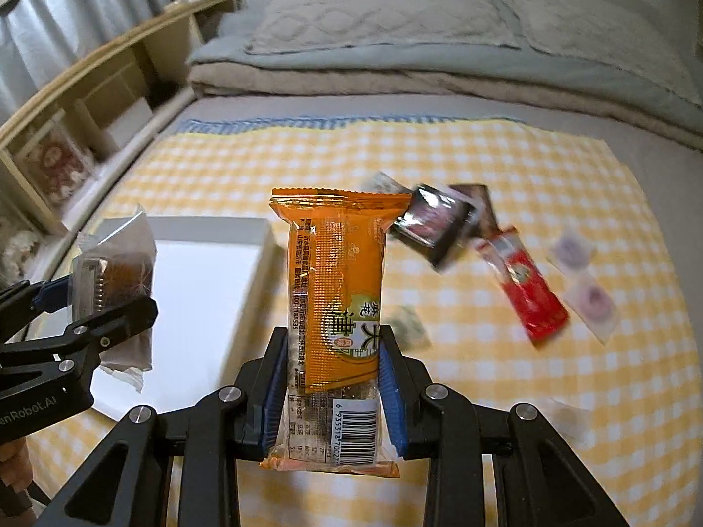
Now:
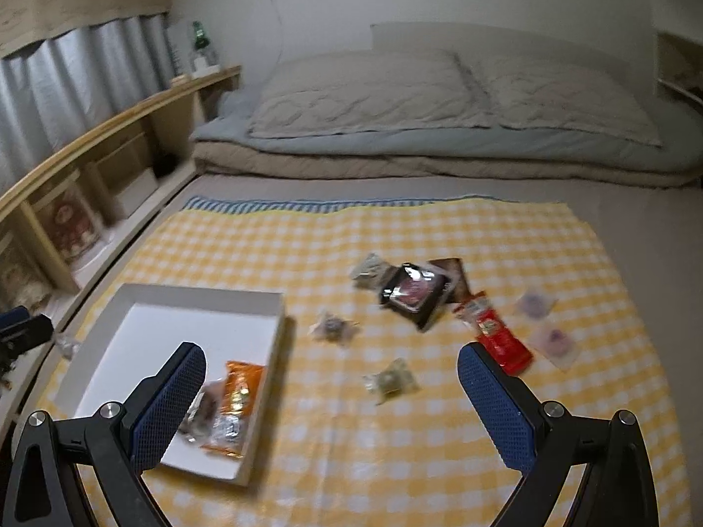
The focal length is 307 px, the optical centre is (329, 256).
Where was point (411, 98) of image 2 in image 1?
[430, 12]
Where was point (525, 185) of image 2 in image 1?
[559, 115]
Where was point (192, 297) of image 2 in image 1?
[172, 228]
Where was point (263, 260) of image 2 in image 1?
[255, 181]
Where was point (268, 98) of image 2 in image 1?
[270, 14]
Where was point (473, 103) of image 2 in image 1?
[501, 22]
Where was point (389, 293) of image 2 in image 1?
[400, 221]
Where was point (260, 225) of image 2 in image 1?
[255, 144]
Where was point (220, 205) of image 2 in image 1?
[215, 127]
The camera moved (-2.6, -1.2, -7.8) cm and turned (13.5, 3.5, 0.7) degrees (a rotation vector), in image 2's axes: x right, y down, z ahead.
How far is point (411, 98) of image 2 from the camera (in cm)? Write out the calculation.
In image 1: (430, 12)
Lens distortion: too large to triangulate
Depth ≈ 75.6 cm
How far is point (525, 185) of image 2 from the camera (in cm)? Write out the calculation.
In image 1: (559, 115)
Lens distortion: too large to triangulate
Depth ≈ 65.1 cm
